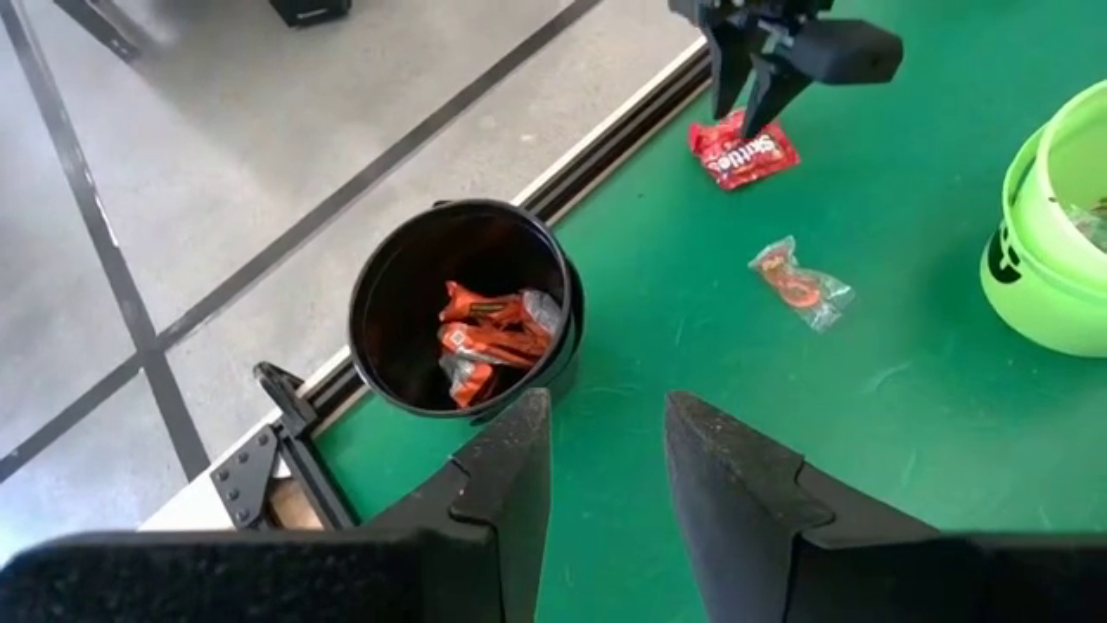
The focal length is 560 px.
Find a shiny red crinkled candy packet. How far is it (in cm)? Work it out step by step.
Position in the image: (739, 161)
Edges: (701, 161), (782, 130)
Span in pixels = √((782 − 701)² + (161 − 130)²) = 87 px
Real span ≈ 7.5 cm
Depth = focal length × real span / span in pixels = 560 × 7.5 / 87 = 48.3 cm
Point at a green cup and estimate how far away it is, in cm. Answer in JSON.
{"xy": [1050, 308], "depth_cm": 32.9}
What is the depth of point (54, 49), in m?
2.410
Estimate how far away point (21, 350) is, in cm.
175.6
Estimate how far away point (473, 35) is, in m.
1.835
